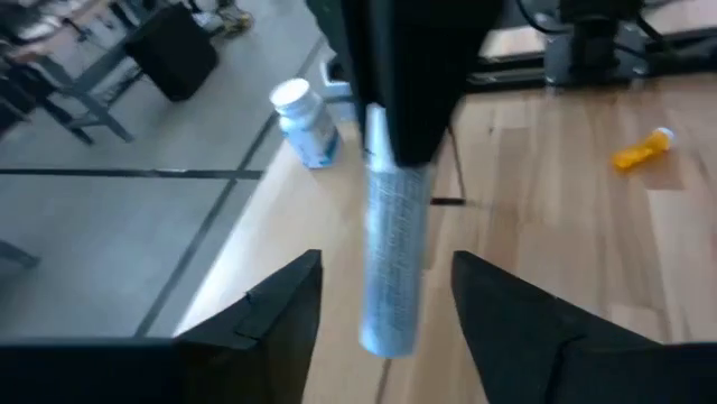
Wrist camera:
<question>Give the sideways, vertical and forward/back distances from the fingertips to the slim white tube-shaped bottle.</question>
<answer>To get to the slim white tube-shaped bottle: 0.001 m to the right, 0.025 m up and 0.002 m forward.</answer>
